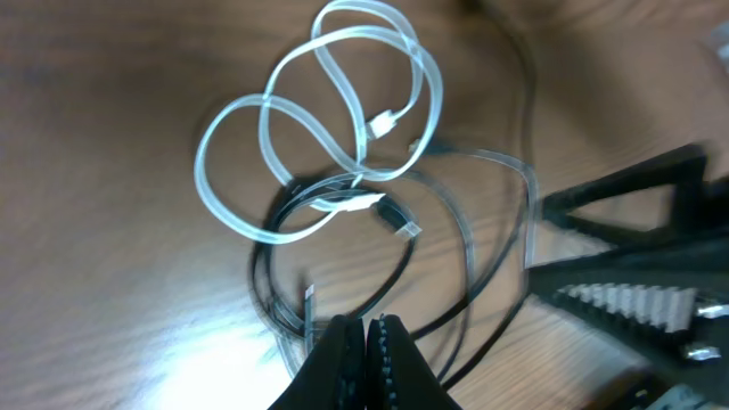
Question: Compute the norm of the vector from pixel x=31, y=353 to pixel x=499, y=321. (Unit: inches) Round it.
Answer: ~13in.

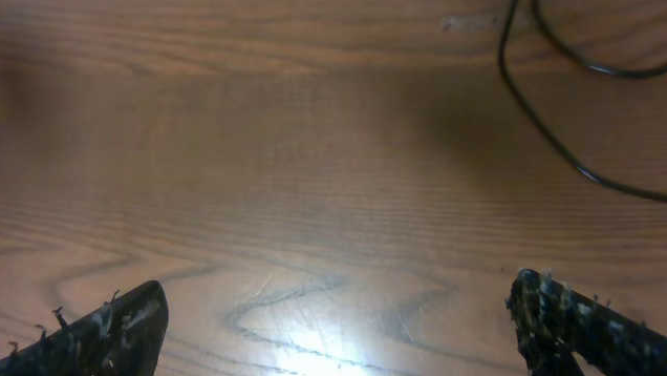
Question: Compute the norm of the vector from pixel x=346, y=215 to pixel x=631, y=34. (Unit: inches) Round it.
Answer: ~10in.

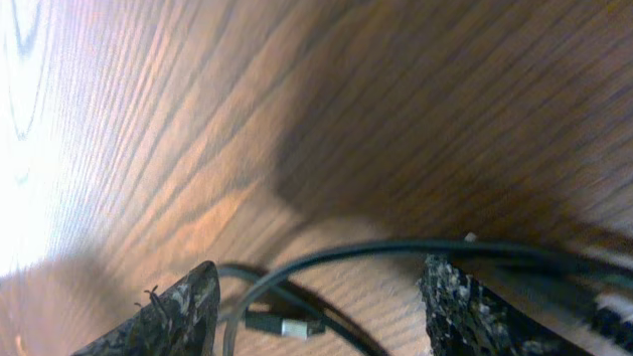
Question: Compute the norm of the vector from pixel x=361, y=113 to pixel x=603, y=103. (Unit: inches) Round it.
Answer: ~2in.

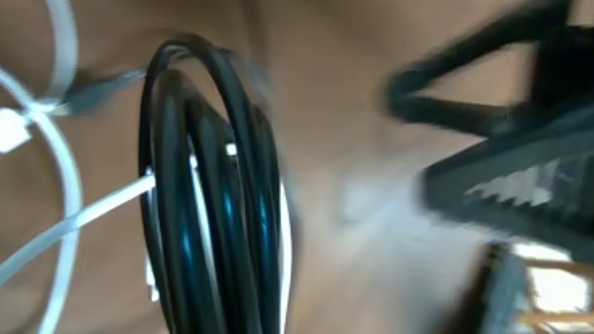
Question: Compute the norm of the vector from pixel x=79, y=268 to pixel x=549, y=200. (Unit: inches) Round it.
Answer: ~7in.

